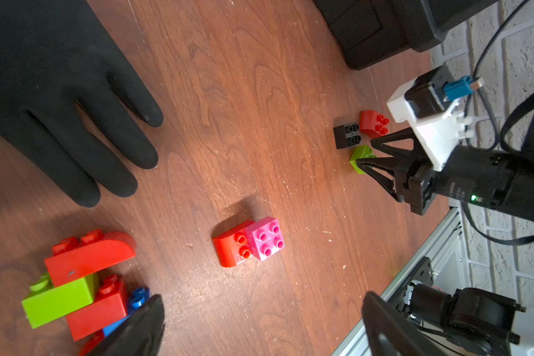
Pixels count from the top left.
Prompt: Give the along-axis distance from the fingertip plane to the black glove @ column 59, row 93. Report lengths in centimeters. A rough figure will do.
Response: About 9 centimeters, forward only.

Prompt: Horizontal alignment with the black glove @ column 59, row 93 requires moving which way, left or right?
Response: Left, I think.

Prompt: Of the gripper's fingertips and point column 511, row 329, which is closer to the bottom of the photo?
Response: Point column 511, row 329 is closer to the bottom edge than the gripper's fingertips.

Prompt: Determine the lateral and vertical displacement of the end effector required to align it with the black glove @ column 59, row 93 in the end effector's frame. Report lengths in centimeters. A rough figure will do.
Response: Shift 14 centimeters left and 8 centimeters up.

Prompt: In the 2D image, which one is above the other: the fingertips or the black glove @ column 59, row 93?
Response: In the 2D image, the black glove @ column 59, row 93 is above the fingertips.

